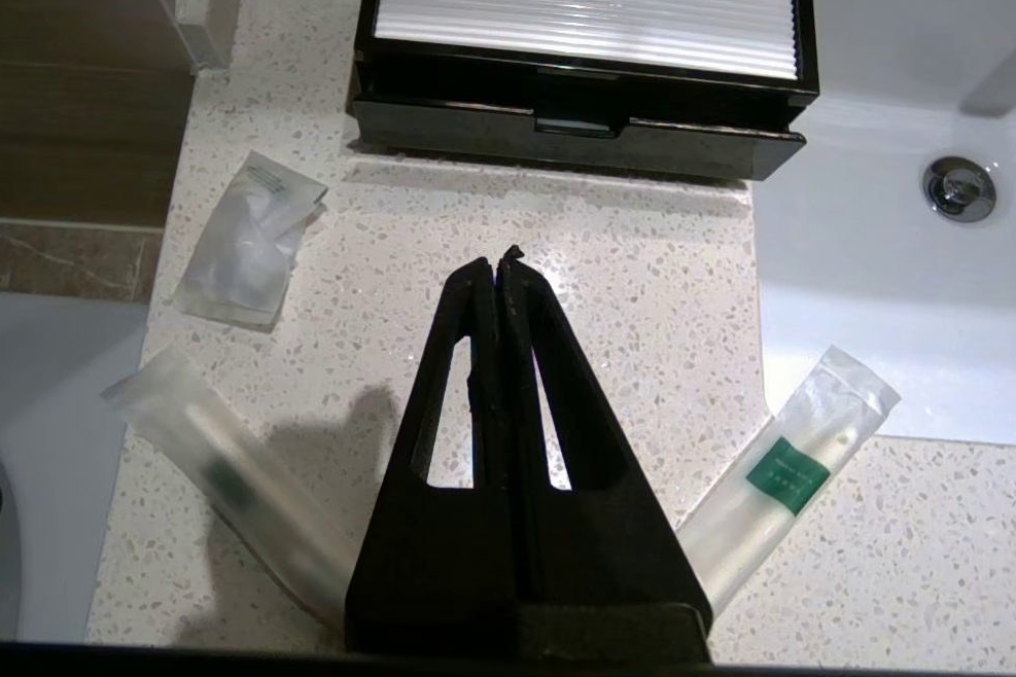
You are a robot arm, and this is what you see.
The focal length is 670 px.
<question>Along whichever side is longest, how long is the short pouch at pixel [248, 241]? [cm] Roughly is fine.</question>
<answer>Around 8 centimetres.</answer>
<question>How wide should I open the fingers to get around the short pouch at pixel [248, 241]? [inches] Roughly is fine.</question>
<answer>Around 2 inches.</answer>
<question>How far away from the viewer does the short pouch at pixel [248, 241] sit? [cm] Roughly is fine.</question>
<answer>Around 32 centimetres.</answer>
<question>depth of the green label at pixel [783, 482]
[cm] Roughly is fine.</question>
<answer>Around 31 centimetres.</answer>
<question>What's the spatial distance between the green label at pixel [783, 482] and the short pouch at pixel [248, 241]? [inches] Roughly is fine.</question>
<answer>Around 11 inches.</answer>
